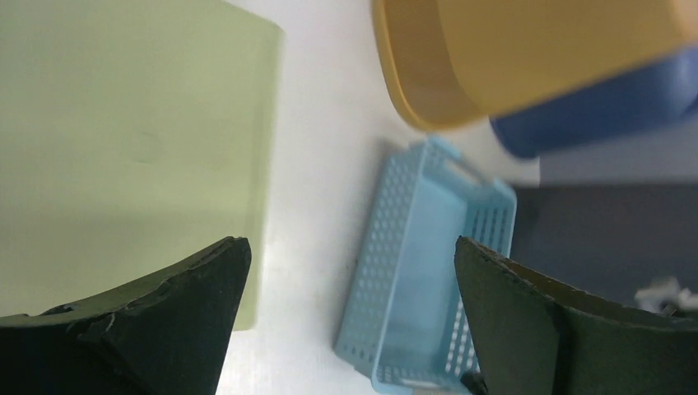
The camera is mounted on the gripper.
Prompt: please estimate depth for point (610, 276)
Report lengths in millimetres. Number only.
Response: 443

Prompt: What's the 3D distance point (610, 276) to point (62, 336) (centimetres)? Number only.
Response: 53.7

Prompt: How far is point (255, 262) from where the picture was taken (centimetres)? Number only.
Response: 37.9

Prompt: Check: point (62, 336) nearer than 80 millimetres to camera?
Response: Yes

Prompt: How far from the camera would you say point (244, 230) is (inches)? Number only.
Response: 14.7

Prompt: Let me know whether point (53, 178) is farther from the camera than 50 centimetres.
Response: No

